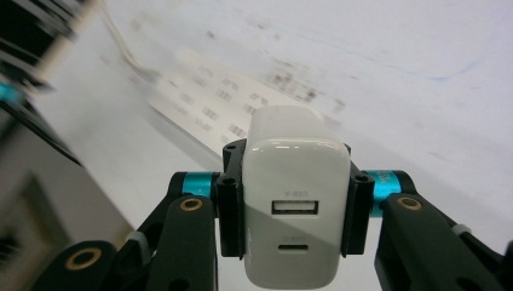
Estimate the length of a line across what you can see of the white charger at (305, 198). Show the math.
Real size ~ 2.9 cm
Endpoints: (245, 198), (345, 198)
Apparent size = 345 - 245 = 100 px
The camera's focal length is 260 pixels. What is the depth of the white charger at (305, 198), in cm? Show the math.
Depth = focal length * real size / apparent size = 260 * 2.9 / 100 = 7.5 cm
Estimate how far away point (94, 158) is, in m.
0.376
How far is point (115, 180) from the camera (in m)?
0.347
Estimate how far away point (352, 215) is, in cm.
8.0
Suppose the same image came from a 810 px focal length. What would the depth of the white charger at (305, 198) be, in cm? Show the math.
Depth = focal length * real size / apparent size = 810 * 2.9 / 100 = 23.5 cm
